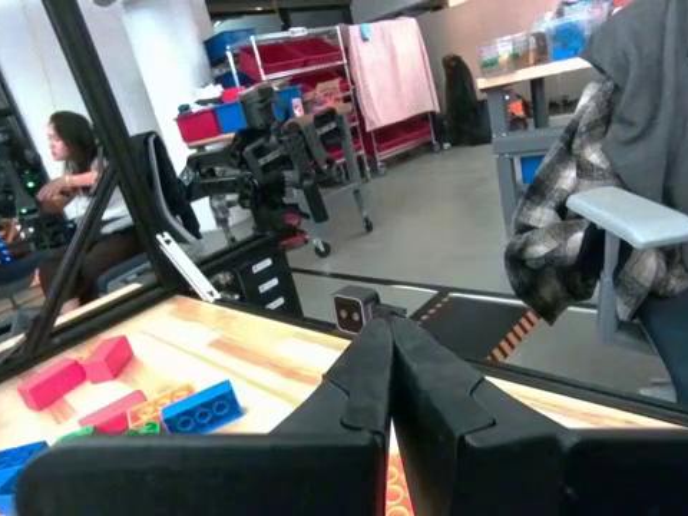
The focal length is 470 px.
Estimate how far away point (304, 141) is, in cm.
81.0
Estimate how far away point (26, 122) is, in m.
3.000
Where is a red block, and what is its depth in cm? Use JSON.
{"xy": [43, 389], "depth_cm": 50.5}
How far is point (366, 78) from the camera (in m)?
3.771
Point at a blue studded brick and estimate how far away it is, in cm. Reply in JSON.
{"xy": [209, 409], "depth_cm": 40.7}
